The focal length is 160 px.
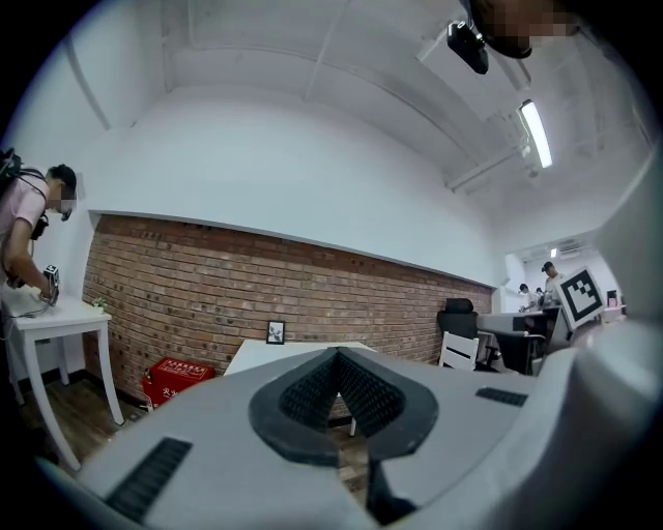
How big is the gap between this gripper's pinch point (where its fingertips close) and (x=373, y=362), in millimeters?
32

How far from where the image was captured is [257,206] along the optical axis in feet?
2.909

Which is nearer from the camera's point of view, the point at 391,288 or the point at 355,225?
the point at 355,225

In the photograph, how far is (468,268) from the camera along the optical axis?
1710 millimetres

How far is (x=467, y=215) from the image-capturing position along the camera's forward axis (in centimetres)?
200.2

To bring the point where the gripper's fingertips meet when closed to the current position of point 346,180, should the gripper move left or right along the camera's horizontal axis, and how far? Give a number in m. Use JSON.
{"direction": "right", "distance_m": 0.101}

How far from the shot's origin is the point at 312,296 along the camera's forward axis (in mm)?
1061

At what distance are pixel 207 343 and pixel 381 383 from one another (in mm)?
1143

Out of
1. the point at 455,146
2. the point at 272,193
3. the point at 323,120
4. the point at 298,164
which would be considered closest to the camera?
the point at 272,193

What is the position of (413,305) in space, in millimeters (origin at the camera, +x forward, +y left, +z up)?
(1383, -778, -387)

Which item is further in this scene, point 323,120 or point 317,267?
point 323,120

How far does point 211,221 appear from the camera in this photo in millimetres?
772

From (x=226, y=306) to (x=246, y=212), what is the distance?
0.598 m

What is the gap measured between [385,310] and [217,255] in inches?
52.58

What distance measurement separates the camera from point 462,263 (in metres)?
1.653

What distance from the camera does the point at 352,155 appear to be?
4.125 ft

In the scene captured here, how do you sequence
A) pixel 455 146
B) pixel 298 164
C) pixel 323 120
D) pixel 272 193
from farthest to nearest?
pixel 455 146
pixel 323 120
pixel 298 164
pixel 272 193

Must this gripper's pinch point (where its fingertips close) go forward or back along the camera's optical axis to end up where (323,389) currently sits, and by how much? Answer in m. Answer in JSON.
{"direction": "back", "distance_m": 0.026}

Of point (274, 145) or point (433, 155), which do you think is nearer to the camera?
point (274, 145)

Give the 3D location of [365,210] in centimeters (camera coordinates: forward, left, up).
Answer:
(118.5, -25.5, 44.0)

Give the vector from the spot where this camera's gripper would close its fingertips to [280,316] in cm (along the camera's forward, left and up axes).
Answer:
(84.9, 35.1, -27.5)

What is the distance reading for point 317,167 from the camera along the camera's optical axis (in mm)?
1095

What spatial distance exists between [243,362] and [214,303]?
48.4cm

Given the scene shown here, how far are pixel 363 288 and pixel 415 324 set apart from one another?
2.297 feet

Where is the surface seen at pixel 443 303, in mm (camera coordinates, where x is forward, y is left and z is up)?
(1570, -1290, -443)

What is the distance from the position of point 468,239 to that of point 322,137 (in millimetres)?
2330

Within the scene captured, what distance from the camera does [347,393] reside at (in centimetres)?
8.9
